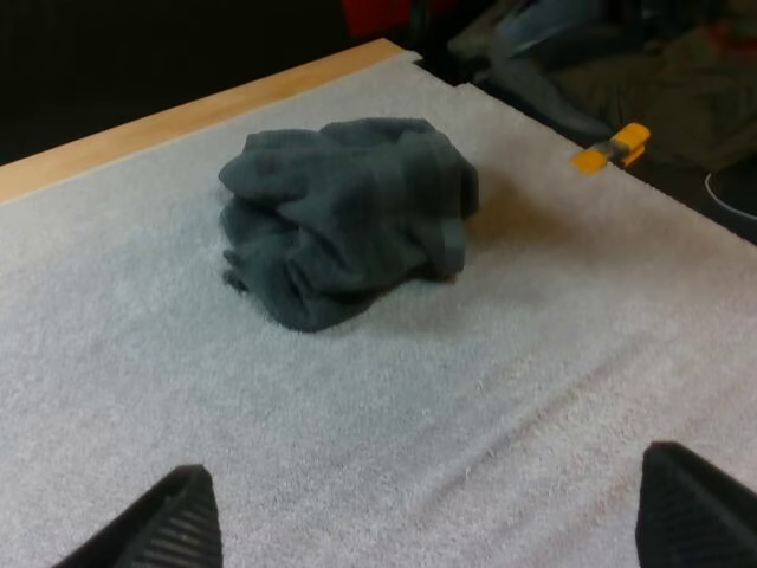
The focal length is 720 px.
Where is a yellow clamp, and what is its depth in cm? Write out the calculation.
Location: (623, 148)
Edge pixels: (607, 141), (622, 166)
Size in the image = √((622 - 607)² + (166 - 141)²) = 29 px
True size ≈ 2.9 cm
Distance = focal length · true size / size in the image = 720 · 2.9 / 29 = 72.0 cm
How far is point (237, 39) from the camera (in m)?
0.79
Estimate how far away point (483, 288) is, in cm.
55.0
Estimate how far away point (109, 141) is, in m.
0.64
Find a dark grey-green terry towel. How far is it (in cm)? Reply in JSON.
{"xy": [348, 210], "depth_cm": 54.0}
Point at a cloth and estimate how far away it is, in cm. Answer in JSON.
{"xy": [468, 426], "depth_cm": 45.2}
